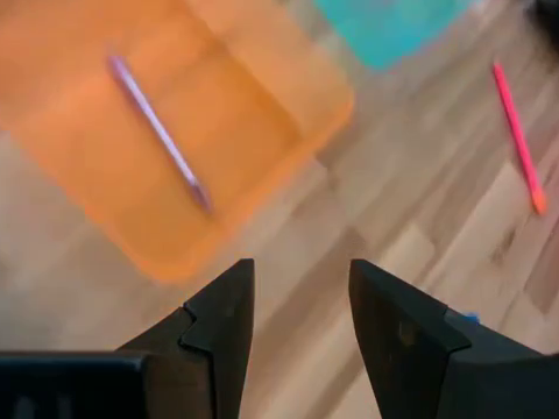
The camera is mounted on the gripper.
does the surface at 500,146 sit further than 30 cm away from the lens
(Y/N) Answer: Y
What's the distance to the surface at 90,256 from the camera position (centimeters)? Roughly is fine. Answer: It's roughly 26 cm from the lens.
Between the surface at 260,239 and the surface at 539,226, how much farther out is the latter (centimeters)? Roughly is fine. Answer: The surface at 539,226 is 11 cm farther back.
